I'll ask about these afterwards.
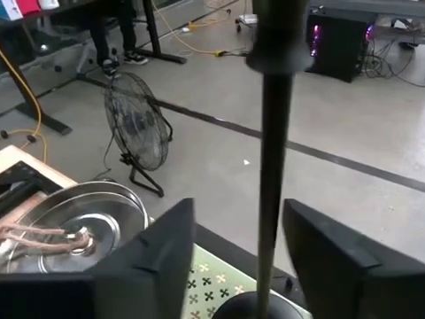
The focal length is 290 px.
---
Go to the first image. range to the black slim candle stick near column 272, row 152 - 6.9 centimeters
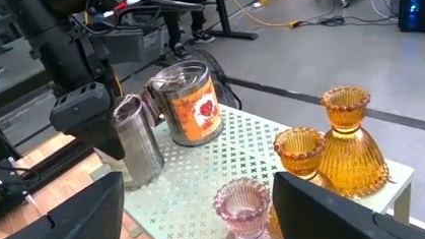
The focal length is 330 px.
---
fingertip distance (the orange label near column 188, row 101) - 29.9 centimeters
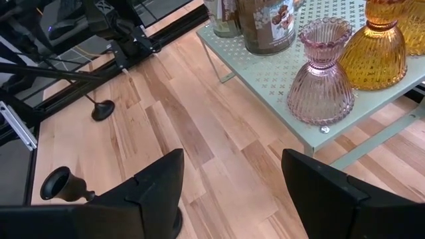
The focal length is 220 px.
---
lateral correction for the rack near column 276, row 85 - right
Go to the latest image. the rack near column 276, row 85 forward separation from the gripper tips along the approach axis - 17.7 centimeters
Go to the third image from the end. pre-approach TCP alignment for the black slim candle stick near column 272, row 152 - 0.3 centimeters to the right, 3.3 centimeters up
